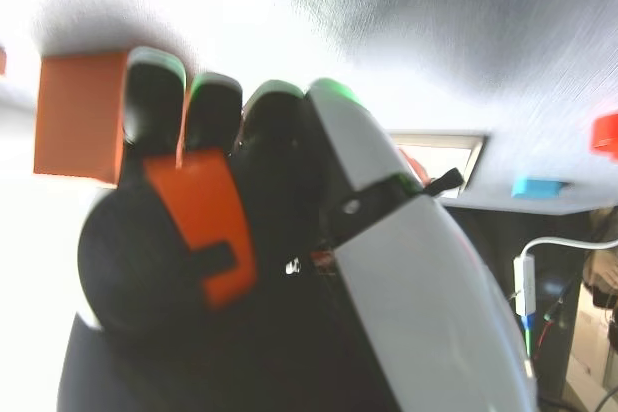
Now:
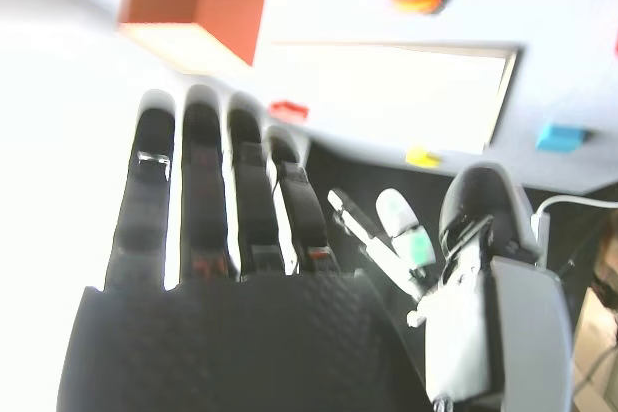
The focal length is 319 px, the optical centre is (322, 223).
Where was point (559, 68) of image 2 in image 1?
[529, 147]
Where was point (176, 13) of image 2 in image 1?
[81, 170]
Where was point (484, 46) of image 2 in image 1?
[446, 135]
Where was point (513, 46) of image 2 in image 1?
[479, 134]
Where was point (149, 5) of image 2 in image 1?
[51, 163]
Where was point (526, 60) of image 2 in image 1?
[493, 143]
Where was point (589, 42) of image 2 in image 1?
[559, 133]
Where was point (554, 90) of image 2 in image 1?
[526, 160]
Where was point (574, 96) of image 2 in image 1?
[547, 163]
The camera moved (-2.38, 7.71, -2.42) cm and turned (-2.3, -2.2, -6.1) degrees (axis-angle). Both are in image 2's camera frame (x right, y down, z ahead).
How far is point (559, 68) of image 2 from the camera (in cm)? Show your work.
Match in image 1: (529, 147)
Lens distortion: too large to triangulate
Depth: about 24.6 cm
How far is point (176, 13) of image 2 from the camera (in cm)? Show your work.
Match in image 1: (81, 170)
Lens distortion: too large to triangulate
Depth: about 17.7 cm
